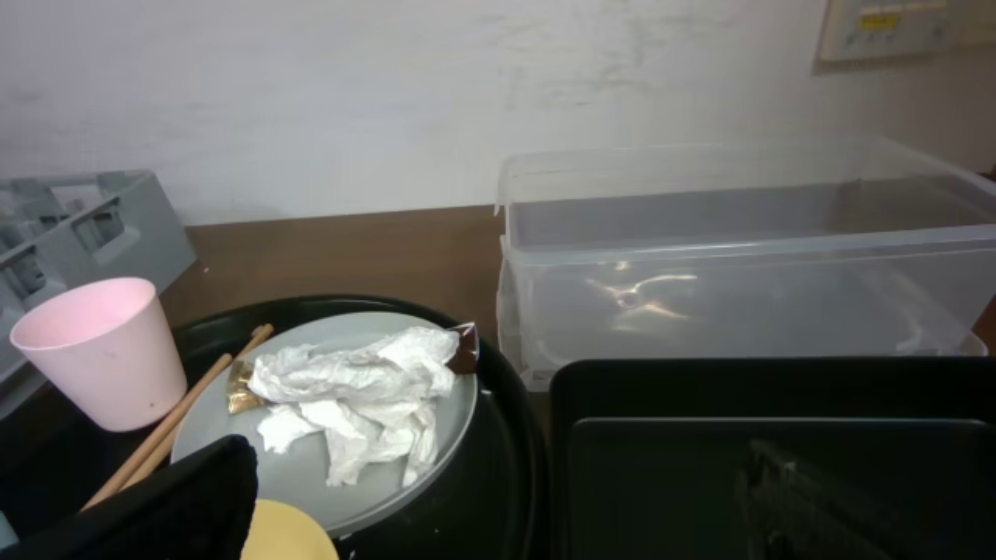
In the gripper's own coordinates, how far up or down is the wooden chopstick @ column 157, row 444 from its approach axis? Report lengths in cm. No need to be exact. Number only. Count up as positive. -16
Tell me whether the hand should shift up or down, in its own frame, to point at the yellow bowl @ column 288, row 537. down
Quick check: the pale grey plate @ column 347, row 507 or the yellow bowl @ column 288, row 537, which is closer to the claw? yellow bowl
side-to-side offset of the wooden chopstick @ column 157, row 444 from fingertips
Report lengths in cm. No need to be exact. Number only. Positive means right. -22
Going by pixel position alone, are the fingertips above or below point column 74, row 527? Above
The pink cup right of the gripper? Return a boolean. False
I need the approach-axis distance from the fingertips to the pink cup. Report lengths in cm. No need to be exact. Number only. 18
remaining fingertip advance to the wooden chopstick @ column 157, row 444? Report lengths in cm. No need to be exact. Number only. 18
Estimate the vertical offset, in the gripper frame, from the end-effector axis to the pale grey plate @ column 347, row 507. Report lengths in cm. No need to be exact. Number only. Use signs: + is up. -16
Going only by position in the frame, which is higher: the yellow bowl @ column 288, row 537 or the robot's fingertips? The robot's fingertips
